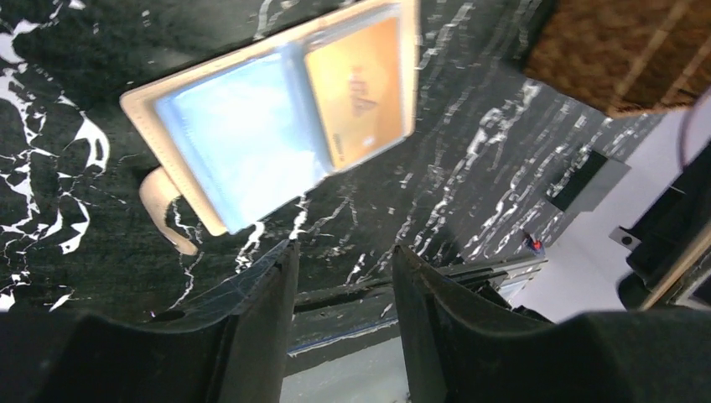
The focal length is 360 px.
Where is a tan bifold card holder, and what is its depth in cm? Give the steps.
Position in the image: (272, 117)
Edges: (145, 179), (416, 73)
Apparent size = √((416 − 145)² + (179 − 73)²) = 291 px
Real size ≈ 17.2 cm
Distance from the camera = focal length × real size ÷ apparent size = 360 × 17.2 ÷ 291 = 21.3 cm
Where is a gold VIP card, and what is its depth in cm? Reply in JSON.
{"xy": [354, 65], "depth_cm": 19.6}
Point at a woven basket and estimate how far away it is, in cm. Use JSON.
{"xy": [620, 54], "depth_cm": 24.7}
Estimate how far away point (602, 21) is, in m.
0.253
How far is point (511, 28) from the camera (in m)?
0.267
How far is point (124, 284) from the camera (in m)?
0.221
